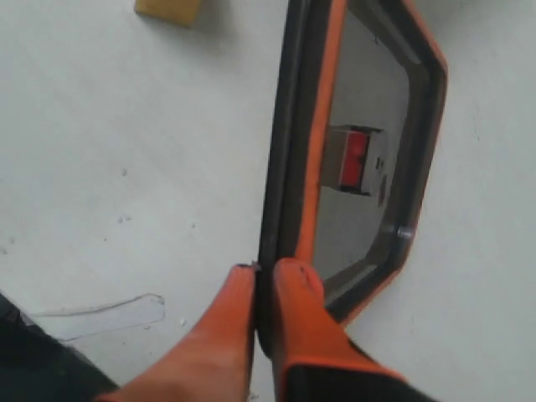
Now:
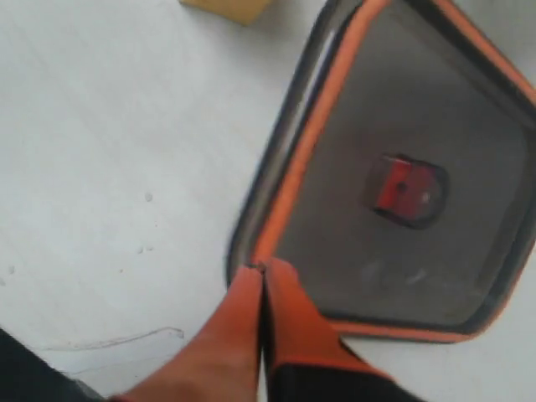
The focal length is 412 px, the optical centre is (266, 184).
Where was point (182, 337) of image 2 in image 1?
[162, 303]
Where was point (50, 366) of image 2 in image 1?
[47, 333]
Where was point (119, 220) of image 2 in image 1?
[99, 194]
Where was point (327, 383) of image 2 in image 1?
on the gripper
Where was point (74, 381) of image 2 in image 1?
[68, 348]
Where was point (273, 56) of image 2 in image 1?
[214, 51]
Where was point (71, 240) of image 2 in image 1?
[60, 213]
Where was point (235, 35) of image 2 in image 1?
[181, 37]
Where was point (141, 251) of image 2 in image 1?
[120, 221]
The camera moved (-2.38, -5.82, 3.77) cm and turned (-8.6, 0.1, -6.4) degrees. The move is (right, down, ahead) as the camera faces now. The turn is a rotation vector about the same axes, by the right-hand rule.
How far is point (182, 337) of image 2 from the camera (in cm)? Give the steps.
Same point in image 1: (162, 303)
Lens distortion: small
With the camera's turn undone = (162, 303) rotated by (8.6, -0.1, 6.4) degrees = (155, 227)
Parallax in y = 227 - 337 = -110 px
Pixels from centre = 227 - 184 = 43 px
Depth = (focal length * move down - pixels from centre * move ahead) / parallax = (412 * (-5.82) - 43 * 3.77) / (-110) = (-2397.84 - 162.11) / (-110) = -2559.95 / (-110) = 23.3 cm
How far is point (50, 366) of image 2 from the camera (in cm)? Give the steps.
Same point in image 1: (47, 333)
Lens distortion: small
With the camera's turn undone = (47, 333) rotated by (8.6, -0.1, 6.4) degrees = (43, 242)
Parallax in y = 242 - 366 = -124 px
Pixels from centre = 242 - 184 = 58 px
Depth = (focal length * move down - pixels from centre * move ahead) / parallax = (412 * (-5.82) - 58 * 3.77) / (-124) = (-2397.84 - 218.66) / (-124) = -2616.5 / (-124) = 21.1 cm
